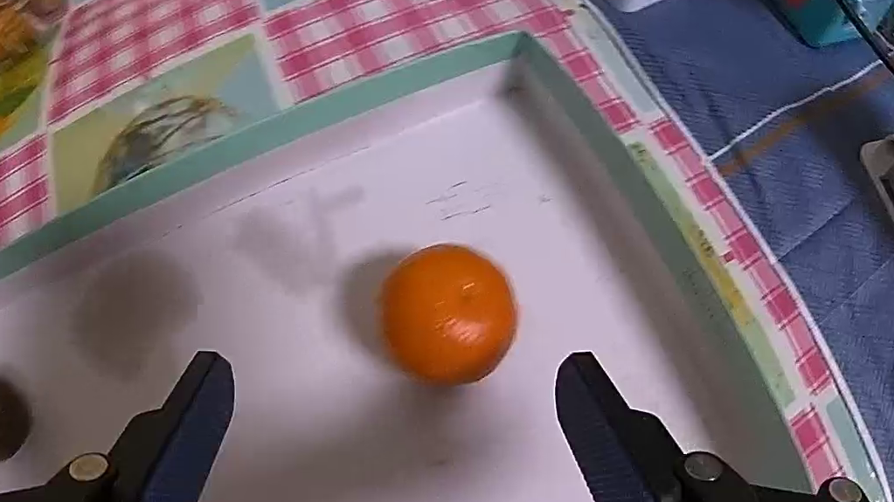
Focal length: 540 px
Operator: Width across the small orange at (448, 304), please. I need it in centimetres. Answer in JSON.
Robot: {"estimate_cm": 3.7}
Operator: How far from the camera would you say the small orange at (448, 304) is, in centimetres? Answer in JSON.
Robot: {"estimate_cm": 13.7}
